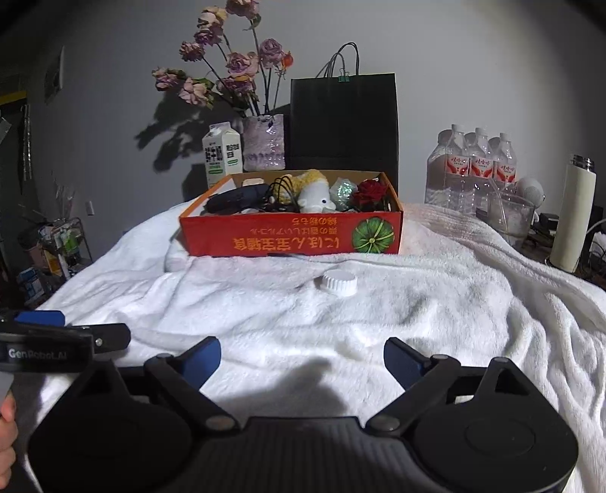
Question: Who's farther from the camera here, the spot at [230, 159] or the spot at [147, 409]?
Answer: The spot at [230, 159] is the more distant one.

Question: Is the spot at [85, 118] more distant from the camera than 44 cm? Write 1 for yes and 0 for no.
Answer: 1

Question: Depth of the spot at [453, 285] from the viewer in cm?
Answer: Around 30.8 cm.

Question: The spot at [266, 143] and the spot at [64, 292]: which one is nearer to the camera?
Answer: The spot at [64, 292], I think.

